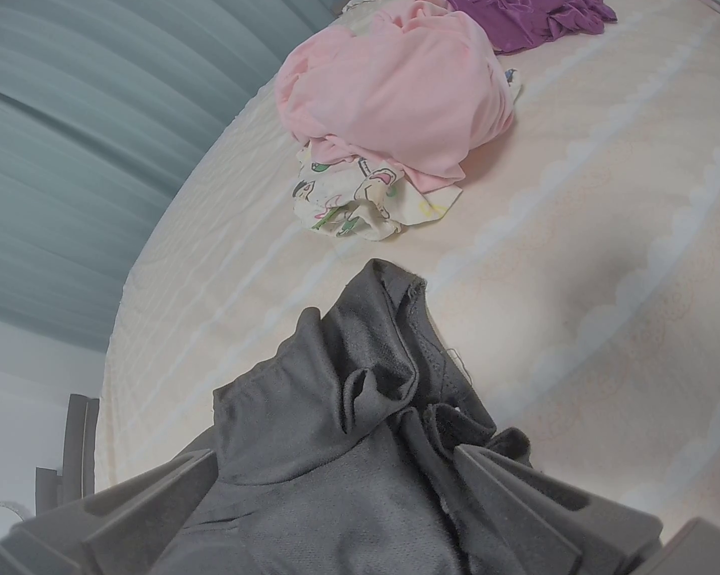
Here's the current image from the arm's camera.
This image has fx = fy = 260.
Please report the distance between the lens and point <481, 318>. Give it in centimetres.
13
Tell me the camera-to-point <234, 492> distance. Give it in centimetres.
15
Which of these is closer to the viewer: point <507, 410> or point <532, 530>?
point <532, 530>
